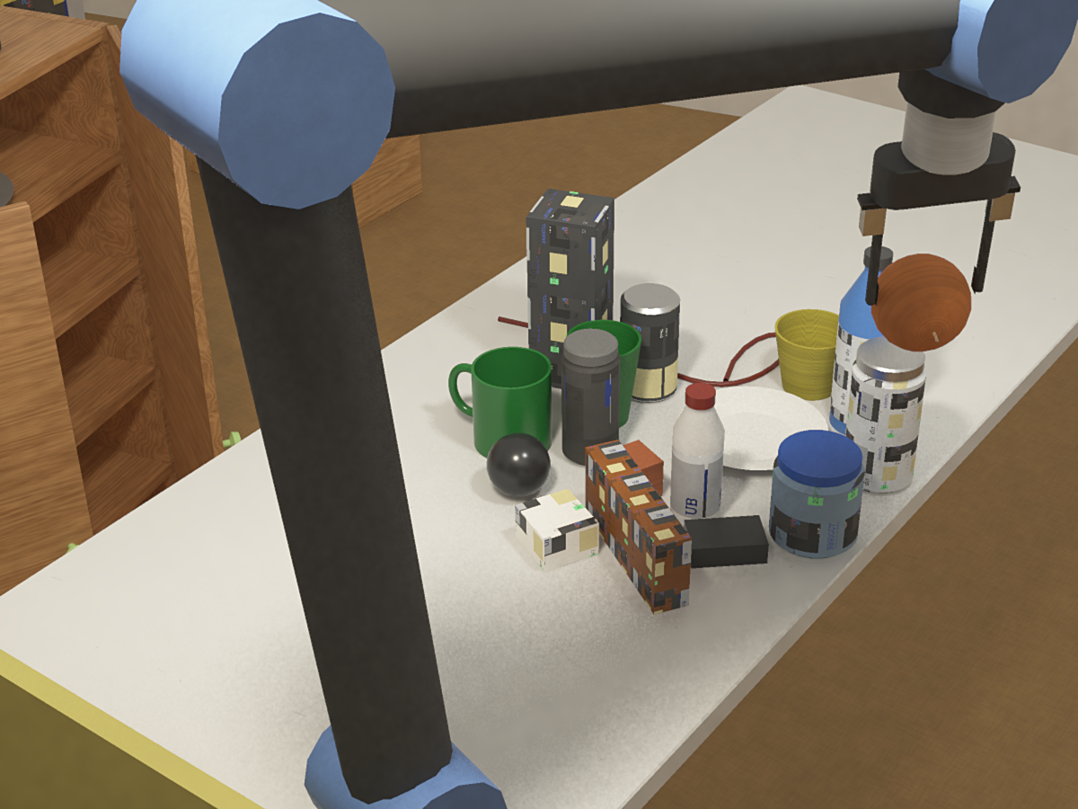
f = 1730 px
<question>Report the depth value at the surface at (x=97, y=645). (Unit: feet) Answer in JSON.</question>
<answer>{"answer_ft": 5.3}</answer>
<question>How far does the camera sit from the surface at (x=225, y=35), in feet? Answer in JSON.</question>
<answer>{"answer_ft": 3.0}</answer>
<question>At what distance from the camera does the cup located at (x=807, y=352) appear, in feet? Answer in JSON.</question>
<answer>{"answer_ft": 6.2}</answer>
